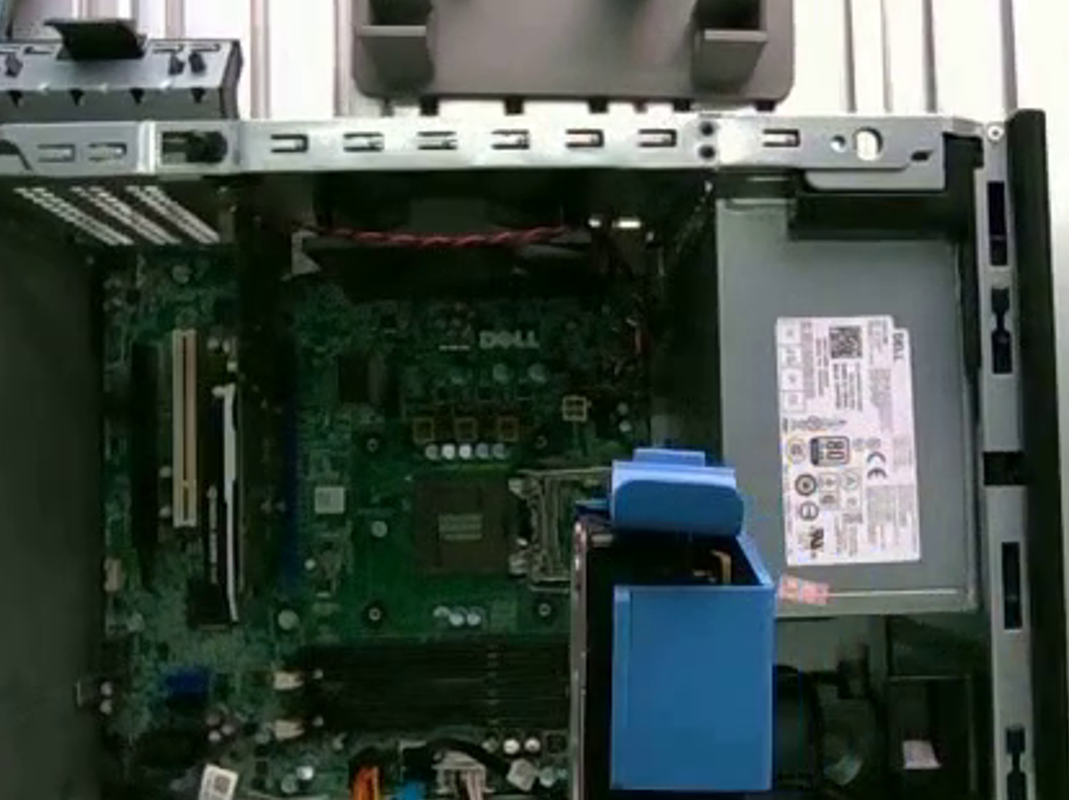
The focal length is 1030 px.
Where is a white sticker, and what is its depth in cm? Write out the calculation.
Position in the image: (845, 367)
Edges: (842, 318), (853, 563)
Size in pixels = √((853 − 842)² + (563 − 318)²) = 245 px
Actual size ≈ 7.7 cm
Depth = focal length × actual size ÷ size in pixels = 1030 × 7.7 ÷ 245 = 32.4 cm
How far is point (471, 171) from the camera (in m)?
0.305
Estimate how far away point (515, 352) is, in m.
0.457
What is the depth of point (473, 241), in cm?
30.9
